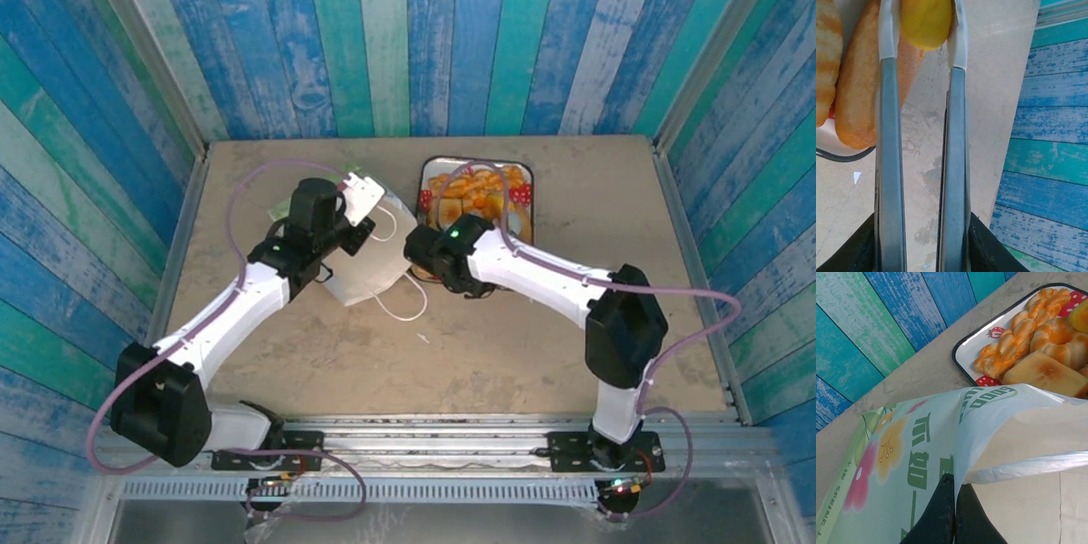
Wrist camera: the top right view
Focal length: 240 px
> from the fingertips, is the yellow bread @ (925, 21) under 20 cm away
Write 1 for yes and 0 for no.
1
